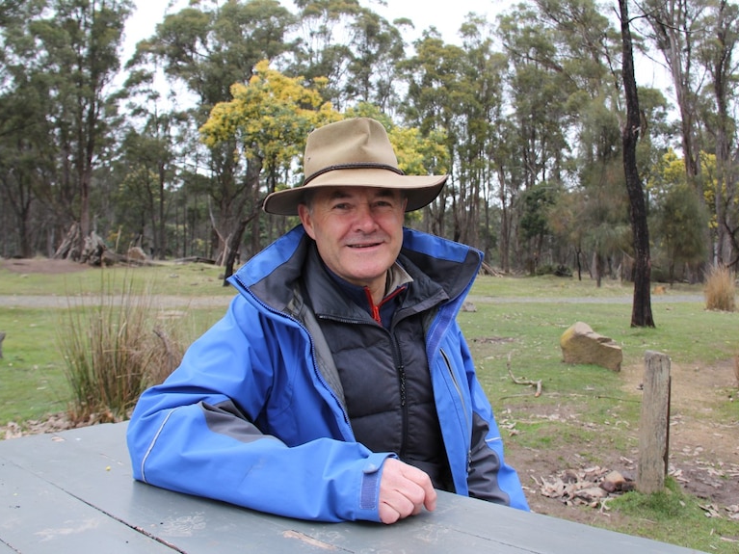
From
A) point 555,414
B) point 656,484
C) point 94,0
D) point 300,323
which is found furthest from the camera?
point 94,0

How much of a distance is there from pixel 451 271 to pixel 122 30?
3358cm

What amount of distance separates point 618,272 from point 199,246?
105 ft

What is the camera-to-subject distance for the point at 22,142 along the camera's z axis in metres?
33.5

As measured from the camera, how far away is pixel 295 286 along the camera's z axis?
5.59 feet

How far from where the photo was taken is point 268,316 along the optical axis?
1.47 meters

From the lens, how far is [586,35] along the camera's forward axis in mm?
11452

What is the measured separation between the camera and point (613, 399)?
6.05 meters

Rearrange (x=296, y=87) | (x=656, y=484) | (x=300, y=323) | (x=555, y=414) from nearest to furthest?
(x=300, y=323) < (x=656, y=484) < (x=555, y=414) < (x=296, y=87)

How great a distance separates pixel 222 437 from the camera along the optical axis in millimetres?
1211

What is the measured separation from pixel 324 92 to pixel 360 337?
32803 millimetres

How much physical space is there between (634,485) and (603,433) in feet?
3.52

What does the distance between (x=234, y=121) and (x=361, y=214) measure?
1491cm

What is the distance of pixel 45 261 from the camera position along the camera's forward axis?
75.9ft

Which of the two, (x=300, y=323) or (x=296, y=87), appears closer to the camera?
(x=300, y=323)

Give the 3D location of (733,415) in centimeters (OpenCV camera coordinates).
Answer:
(316, 120, 553)

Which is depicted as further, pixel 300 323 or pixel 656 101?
pixel 656 101

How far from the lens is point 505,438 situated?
4.92 meters

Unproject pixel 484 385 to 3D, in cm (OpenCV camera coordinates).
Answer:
(118, 112, 655)

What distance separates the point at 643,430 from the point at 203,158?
35.1 m

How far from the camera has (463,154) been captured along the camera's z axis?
3555 cm

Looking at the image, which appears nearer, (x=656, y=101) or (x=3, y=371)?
(x=3, y=371)

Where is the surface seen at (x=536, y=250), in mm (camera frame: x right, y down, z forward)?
(10644, -1720, 40756)
